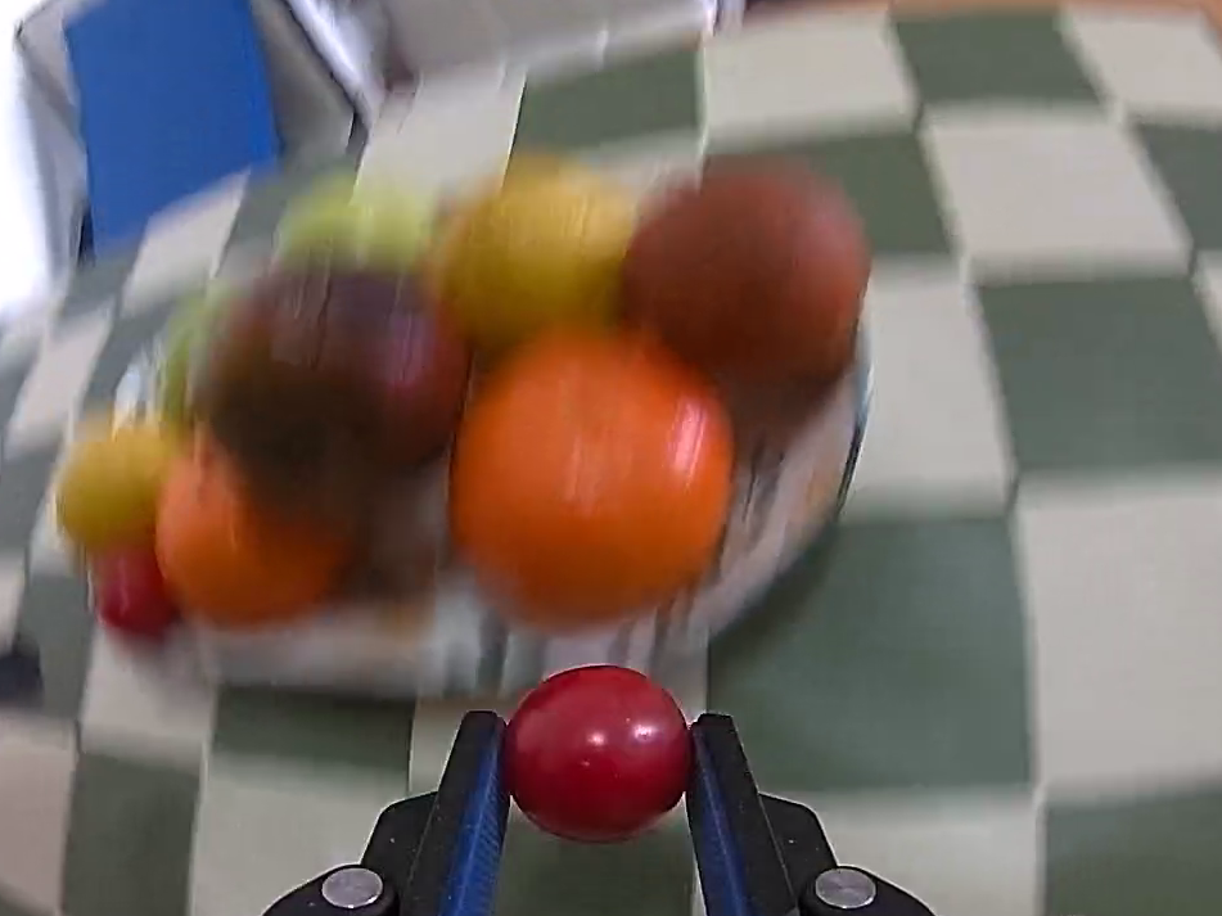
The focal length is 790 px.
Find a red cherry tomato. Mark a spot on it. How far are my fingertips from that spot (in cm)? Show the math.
Where the fingertips would meet: at (602, 750), depth ≈ 12.9 cm
Red cherry tomato: at (596, 748), depth ≈ 11.6 cm
Ahead = object depth − fingertip depth = 11.6 − 12.9 = -1.3 cm
Right of the fingertips ≈ -0.1 cm
Down from the fingertips ≈ -0.4 cm
Straight-line distance = √(ahead² + right² + down²) = √((-1.3)² + (-0.1)² + (-0.4)²) = 1.4 cm
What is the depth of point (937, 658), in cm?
17.3
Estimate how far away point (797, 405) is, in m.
0.187
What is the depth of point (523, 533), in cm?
16.3
